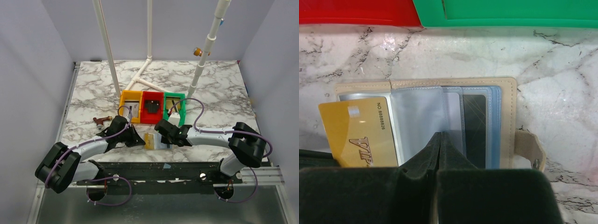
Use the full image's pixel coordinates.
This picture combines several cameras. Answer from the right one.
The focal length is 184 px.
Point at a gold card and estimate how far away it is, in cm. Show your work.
Location: (357, 133)
Endpoints: (328, 140), (394, 128)
Size in pixels = √((394 − 328)² + (140 − 128)²) = 67 px
Real size ≈ 5.7 cm
Depth = focal length × real size / size in pixels = 184 × 5.7 / 67 = 15.7 cm
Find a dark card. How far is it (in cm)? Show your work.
Location: (476, 126)
Endpoints: (465, 131), (485, 131)
Size in pixels = 485 − 465 = 20 px
Real size ≈ 1.6 cm
Depth = focal length × real size / size in pixels = 184 × 1.6 / 20 = 14.7 cm
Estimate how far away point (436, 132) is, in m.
0.143
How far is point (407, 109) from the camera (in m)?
0.150
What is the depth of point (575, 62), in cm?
12.2
